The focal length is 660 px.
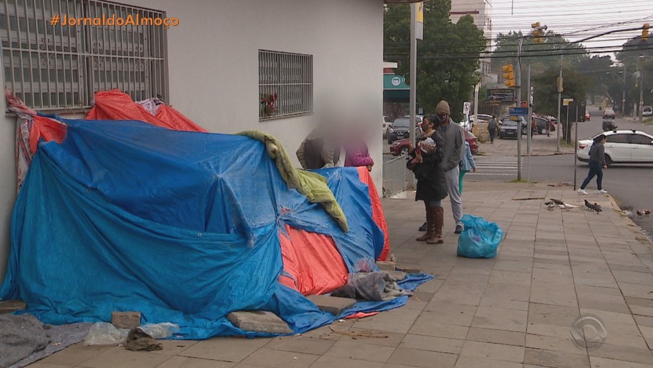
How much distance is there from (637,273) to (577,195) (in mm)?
10410

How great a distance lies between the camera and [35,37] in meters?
5.93

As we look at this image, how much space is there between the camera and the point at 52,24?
20.0 ft

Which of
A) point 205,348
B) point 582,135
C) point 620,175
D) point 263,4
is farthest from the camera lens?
point 582,135

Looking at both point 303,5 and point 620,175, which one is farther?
point 620,175

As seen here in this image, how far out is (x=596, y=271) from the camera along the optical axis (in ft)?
26.6

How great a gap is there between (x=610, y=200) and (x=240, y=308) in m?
14.0

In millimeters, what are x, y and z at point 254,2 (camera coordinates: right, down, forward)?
(-1001, -2513, 9227)

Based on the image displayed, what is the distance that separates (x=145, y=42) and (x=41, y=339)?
12.2 feet

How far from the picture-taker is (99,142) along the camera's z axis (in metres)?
5.62

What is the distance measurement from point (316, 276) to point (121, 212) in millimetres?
1915

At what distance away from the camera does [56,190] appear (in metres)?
5.48

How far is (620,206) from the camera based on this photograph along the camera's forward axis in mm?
17016

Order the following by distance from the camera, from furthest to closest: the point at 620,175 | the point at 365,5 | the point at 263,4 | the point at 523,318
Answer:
the point at 620,175 → the point at 365,5 → the point at 263,4 → the point at 523,318

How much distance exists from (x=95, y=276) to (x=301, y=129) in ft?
21.0

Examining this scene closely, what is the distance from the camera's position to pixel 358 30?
13586mm

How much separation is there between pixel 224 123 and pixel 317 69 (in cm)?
348

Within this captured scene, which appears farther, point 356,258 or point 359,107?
point 359,107

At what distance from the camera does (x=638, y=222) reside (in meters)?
14.5

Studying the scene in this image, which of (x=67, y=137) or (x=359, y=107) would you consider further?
(x=359, y=107)

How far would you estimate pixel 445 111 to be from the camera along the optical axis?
9.55 meters

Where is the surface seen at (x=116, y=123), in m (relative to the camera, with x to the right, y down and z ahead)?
(-1.85, -0.53, 5.84)

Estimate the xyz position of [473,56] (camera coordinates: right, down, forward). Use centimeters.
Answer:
(853, -741, 3853)
